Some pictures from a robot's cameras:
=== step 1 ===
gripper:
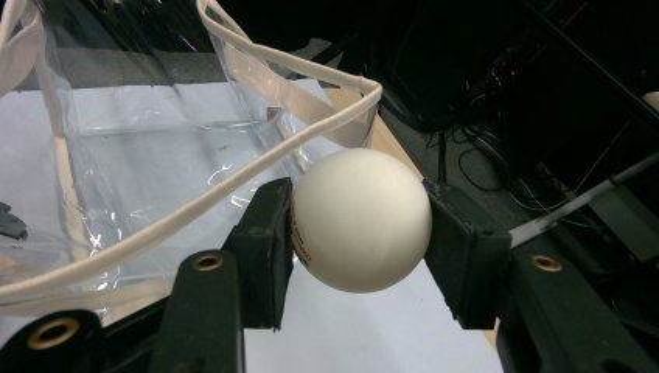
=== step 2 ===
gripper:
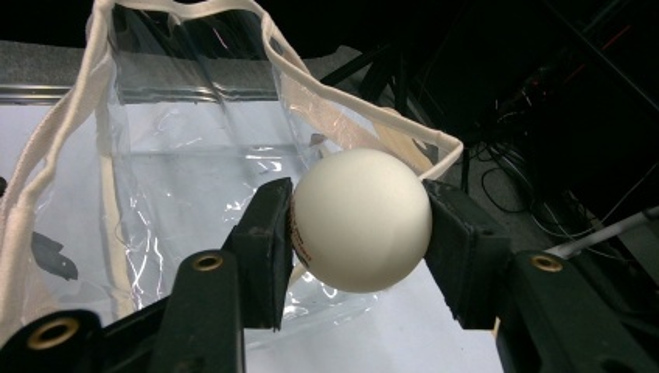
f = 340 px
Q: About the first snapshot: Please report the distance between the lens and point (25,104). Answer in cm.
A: 34.7 centimetres
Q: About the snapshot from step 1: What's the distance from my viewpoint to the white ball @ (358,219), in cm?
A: 8.3 centimetres
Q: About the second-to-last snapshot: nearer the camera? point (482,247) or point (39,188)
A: point (482,247)
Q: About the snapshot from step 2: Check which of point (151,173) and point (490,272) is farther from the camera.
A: point (151,173)
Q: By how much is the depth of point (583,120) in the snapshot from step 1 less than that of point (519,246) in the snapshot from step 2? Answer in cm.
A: 18.9 centimetres
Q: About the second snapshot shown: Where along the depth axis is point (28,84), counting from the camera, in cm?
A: 102.2 centimetres
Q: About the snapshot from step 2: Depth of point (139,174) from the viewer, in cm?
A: 33.5 centimetres
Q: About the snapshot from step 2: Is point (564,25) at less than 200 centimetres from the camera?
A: yep
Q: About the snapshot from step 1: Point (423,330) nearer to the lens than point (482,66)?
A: yep
